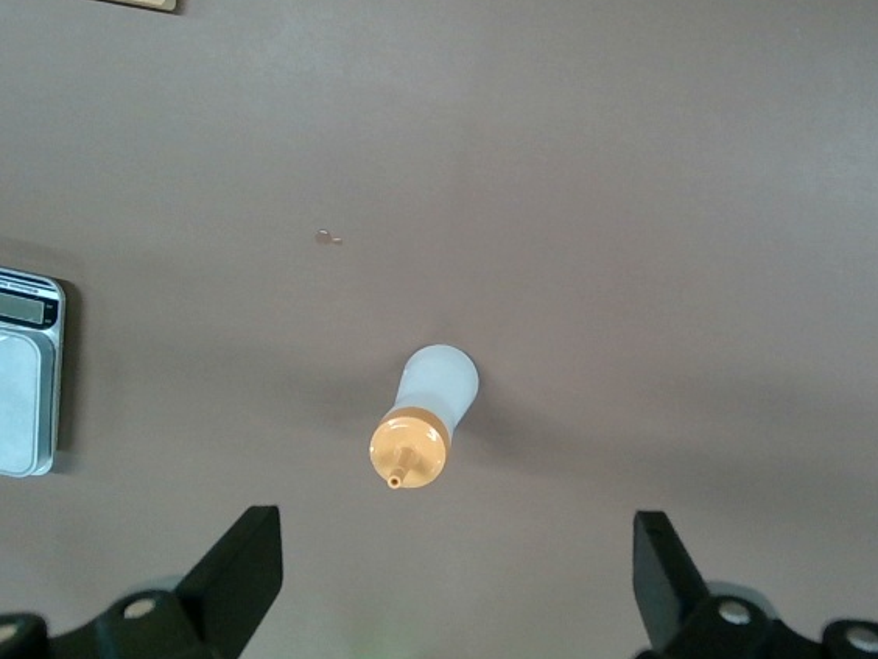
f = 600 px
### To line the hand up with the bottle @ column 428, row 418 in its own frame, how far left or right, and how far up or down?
38 mm left, 49 mm down

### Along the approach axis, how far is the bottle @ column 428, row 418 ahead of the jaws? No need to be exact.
251 mm

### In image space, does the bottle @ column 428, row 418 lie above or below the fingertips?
above

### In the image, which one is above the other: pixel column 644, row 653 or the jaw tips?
the jaw tips

